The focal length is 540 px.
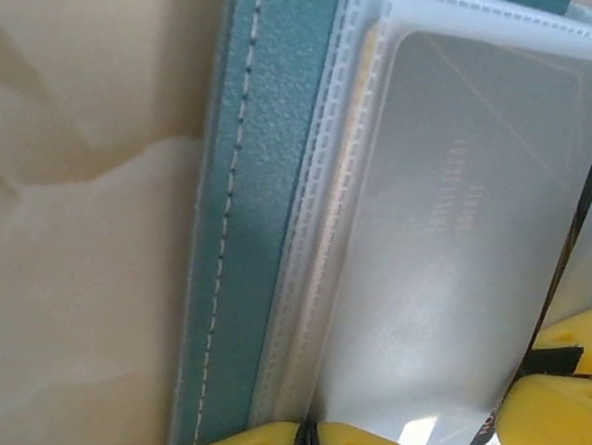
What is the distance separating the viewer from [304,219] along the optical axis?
0.234 feet

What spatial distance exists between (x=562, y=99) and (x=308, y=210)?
47mm

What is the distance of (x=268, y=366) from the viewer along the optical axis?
0.261ft

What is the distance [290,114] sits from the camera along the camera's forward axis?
65mm

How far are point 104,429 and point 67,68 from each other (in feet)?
0.166

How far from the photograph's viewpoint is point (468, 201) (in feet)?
0.275

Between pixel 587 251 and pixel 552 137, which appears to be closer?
pixel 552 137

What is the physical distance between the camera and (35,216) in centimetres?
6.1

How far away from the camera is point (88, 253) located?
0.066 meters

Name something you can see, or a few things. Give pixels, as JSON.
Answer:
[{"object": "raised clear sleeve", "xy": [461, 221]}]

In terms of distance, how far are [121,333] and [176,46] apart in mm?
38

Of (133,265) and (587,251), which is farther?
(587,251)

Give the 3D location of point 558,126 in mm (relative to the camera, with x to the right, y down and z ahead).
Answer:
(43, -16, 87)

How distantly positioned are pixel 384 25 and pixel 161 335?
51 millimetres

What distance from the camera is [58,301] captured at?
2.59 inches

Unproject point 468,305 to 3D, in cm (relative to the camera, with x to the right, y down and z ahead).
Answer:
(3.1, 1.5, 9.5)

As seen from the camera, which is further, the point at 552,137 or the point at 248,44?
the point at 552,137

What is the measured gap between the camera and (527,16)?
0.247 ft
